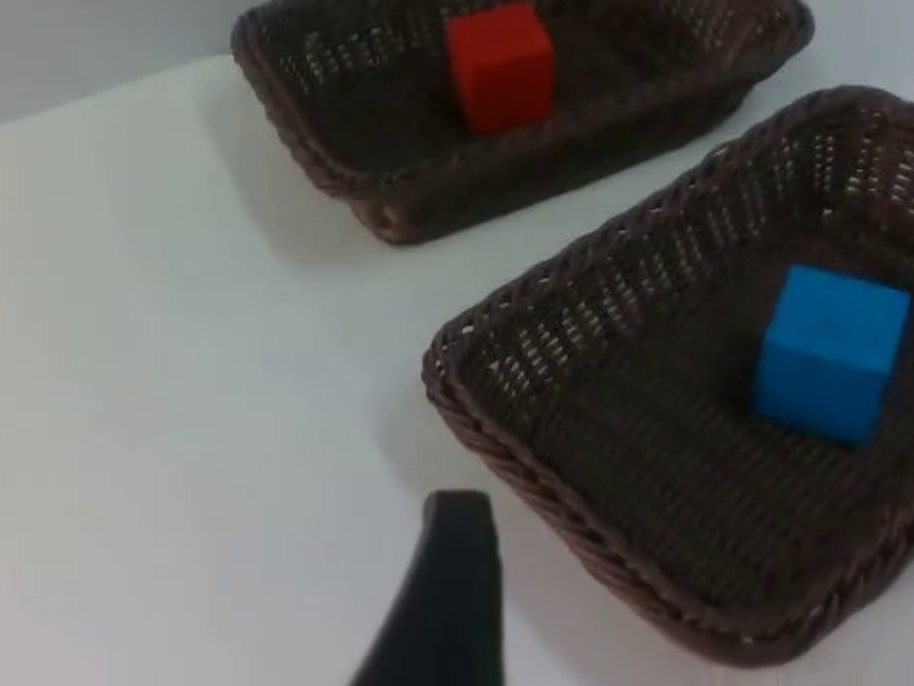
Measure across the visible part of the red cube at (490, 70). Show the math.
Physical span ≈ 5.6 cm
Edge pixels: (453, 80), (553, 56)
Span in pixels = sqrt((553 - 453)^2 + (80 - 56)^2) = 103 px
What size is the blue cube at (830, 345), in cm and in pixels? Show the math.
Physical span ≈ 7.0 cm
Edge pixels: (806, 432), (850, 276)
Span in pixels = sqrt((850 - 806)^2 + (432 - 276)^2) = 162 px
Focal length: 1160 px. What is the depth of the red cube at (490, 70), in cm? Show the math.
Distance from the camera = focal length * physical span / span in pixels = 1160 * 5.6 / 103 = 63.1 cm
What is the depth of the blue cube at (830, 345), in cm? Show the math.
Distance from the camera = focal length * physical span / span in pixels = 1160 * 7.0 / 162 = 50.1 cm
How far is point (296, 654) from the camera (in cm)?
47.8
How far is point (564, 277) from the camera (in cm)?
52.9
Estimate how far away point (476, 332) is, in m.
0.51
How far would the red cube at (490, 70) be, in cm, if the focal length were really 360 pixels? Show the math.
Distance from the camera = focal length * physical span / span in pixels = 360 * 5.6 / 103 = 19.6 cm
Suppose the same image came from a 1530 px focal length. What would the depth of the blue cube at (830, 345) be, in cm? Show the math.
Distance from the camera = focal length * physical span / span in pixels = 1530 * 7.0 / 162 = 66.1 cm
